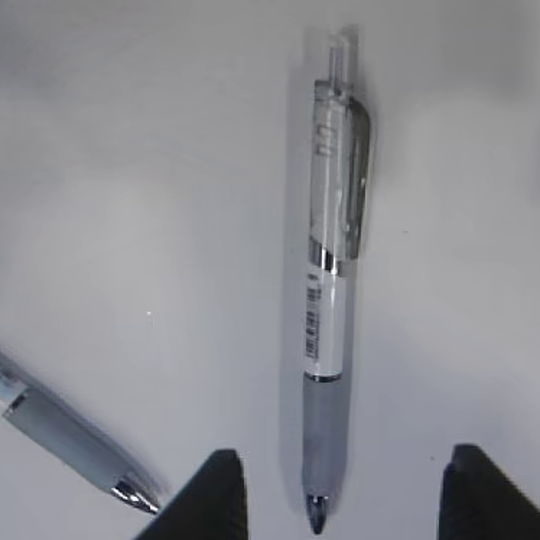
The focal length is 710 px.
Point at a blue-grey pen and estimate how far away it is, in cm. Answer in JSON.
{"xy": [340, 116], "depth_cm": 19.0}
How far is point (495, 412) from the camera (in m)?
0.22
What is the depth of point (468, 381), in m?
0.22
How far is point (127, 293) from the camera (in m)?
0.22
